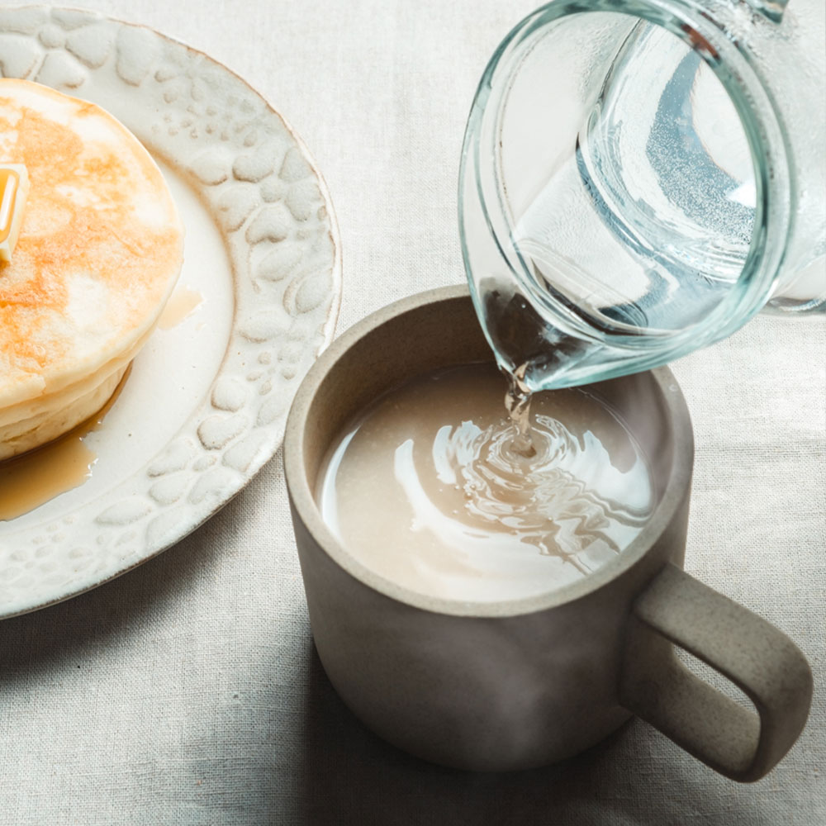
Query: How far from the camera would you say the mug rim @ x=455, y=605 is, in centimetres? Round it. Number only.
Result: 35
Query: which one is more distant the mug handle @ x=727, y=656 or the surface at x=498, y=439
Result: surface at x=498, y=439
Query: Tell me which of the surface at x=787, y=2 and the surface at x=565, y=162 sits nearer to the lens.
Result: surface at x=787, y=2
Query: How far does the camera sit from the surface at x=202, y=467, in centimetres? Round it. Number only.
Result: 46
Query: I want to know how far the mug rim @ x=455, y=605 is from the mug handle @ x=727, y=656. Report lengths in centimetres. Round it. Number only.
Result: 6
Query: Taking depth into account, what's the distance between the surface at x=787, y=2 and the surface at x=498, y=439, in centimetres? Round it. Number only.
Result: 13
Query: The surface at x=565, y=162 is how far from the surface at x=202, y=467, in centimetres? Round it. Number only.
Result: 13
